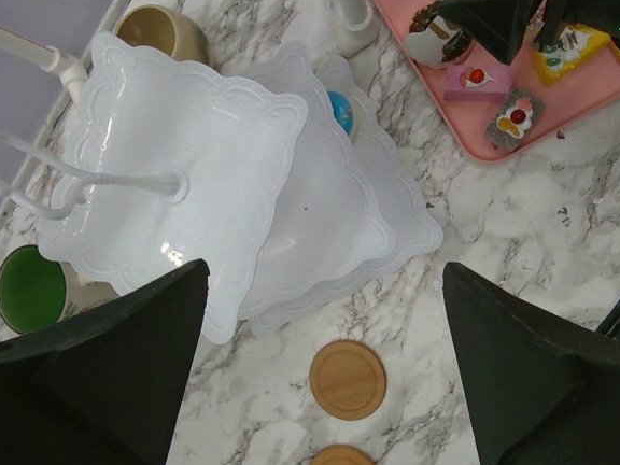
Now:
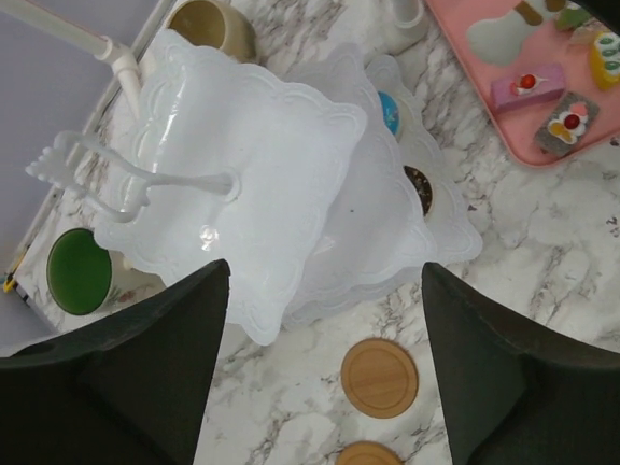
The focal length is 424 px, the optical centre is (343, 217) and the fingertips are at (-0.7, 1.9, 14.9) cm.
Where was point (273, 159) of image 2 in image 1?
[218, 156]
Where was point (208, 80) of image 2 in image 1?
[149, 80]
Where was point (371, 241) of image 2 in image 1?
[328, 238]
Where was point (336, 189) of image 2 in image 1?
[283, 180]
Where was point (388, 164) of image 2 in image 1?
[341, 159]
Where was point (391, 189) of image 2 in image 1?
[346, 184]
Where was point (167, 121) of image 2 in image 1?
[108, 124]
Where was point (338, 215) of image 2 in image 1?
[295, 213]
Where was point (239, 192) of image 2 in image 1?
[187, 191]
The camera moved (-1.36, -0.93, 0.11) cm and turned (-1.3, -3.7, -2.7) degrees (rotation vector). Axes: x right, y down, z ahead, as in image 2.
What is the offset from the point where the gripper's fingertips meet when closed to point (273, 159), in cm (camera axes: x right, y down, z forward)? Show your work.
Match in image 1: (218, 156)
Lens distortion: small
Corrected for the turn = (218, 156) rotated by (1.3, 3.7, 2.7) degrees = (250, 142)
Disparity in x = 250 - 273 = -23 px
Pixels from centre = 250 - 343 = -93 px
Depth = (focal length × move right - pixels from centre × move ahead) / disparity = (424 × (-1.36) - (-93) × 0.11) / (-23) = (-576.64 - (-10.23)) / (-23) = -566.41 / (-23) = 24.6 cm
Right of the camera = (x - centre x) × depth / focal length = (273 - 343) × 24.6 / 424 = -4.1 cm
Down from the camera = (y - centre y) × depth / focal length = (159 - 217) × 24.6 / 424 = -3.4 cm
Offset = (right, down, depth) - fingertips = (-4.1, -3.4, 24.6) - (-0.7, 1.9, 14.9) = (-3.4, -5.3, 9.7) cm
Between the fingers? no
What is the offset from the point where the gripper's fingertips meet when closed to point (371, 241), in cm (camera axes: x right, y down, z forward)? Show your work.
Match in image 1: (328, 238)
Lens distortion: small, but the parallax is too slight for a reliable depth
Depth ≈ 35.4 cm
Right of the camera = (x - centre x) × depth / focal length = (371 - 343) × 35.4 / 424 = 2.3 cm
Down from the camera = (y - centre y) × depth / focal length = (241 - 217) × 35.4 / 424 = 2.0 cm
Offset = (right, down, depth) - fingertips = (2.3, 2.0, 35.4) - (-0.7, 1.9, 14.9) = (3.0, 0.1, 20.5) cm
Between the fingers? no
